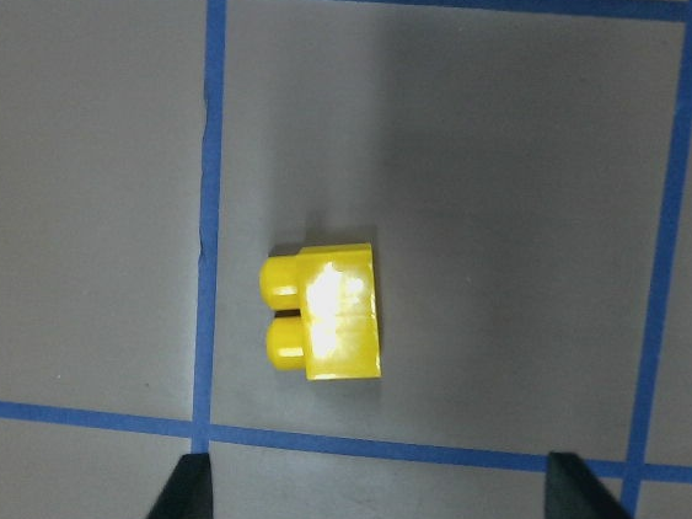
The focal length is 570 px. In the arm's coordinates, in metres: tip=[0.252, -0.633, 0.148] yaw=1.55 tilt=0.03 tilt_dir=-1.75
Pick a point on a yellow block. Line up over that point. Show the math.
Yellow block: pixel (328, 337)
Where the gripper would land: (373, 351)
Offset right in the picture: about -0.022 m
Offset up in the picture: about 0.008 m
Picture right, in the arm's axes = (cos(yaw), sin(yaw)) = (cos(1.55), sin(1.55)) = (0.021, 1.000)
Picture up, in the arm's axes = (-sin(yaw), cos(yaw)) = (-1.000, 0.021)
Move = offset right * picture right + offset up * picture up = -0.022 * (0.021, 1.000) + 0.008 * (-1.000, 0.021) = (-0.008, -0.022) m
Goal = tip + move = (0.252, -0.633) + (-0.008, -0.022) = (0.244, -0.655) m
Distance to move = sqrt((-0.008)^2 + (-0.022)^2) = 0.023 m
Lined up to begin with (within 0.02 m)? 0.023 >= 0.02, so no
